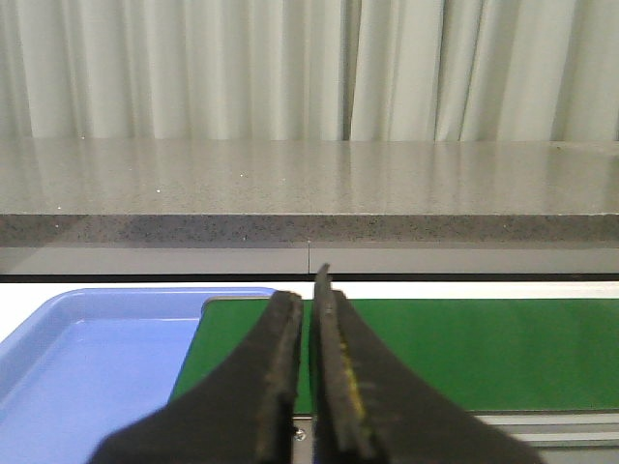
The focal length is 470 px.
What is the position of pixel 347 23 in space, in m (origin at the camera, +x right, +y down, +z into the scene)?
(0.085, -0.425, 1.084)

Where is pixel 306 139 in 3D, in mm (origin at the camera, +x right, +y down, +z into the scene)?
(-10, -173, 1160)

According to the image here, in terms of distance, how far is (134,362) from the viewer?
456 mm

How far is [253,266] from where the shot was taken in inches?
24.83

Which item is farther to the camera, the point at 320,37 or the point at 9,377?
the point at 320,37

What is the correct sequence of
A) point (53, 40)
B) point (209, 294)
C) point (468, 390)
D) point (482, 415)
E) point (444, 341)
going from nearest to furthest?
point (482, 415) < point (468, 390) < point (444, 341) < point (209, 294) < point (53, 40)

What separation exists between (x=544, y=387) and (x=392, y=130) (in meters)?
0.898

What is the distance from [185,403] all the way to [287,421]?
0.068 ft

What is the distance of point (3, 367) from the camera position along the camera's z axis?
41.3cm

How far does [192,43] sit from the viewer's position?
3.523ft

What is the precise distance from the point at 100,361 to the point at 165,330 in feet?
0.238

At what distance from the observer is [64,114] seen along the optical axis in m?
1.129

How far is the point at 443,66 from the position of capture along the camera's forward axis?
1131 mm

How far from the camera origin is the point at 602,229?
2.014 ft

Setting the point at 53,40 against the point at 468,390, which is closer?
the point at 468,390

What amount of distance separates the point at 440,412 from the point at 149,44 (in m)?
1.148

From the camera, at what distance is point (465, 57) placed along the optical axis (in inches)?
43.74

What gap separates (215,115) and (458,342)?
89.6 centimetres

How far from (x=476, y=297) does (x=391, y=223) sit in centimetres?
14.0

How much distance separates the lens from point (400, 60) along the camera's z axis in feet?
3.640

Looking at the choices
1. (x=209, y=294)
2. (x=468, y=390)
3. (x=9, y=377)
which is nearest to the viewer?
(x=468, y=390)

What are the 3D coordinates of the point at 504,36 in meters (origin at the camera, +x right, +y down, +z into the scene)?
(0.448, -0.403, 1.105)

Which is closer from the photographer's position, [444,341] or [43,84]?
[444,341]
